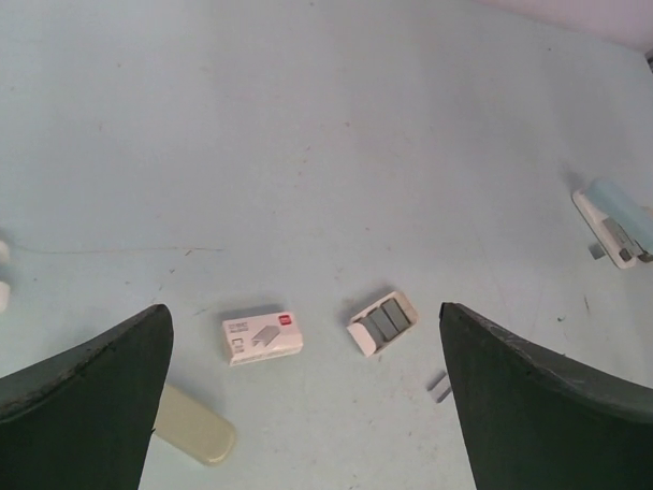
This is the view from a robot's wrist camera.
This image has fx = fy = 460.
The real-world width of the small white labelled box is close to 3.1 cm.
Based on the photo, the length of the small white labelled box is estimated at 5.5 cm.
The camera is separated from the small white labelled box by 33.2 cm.
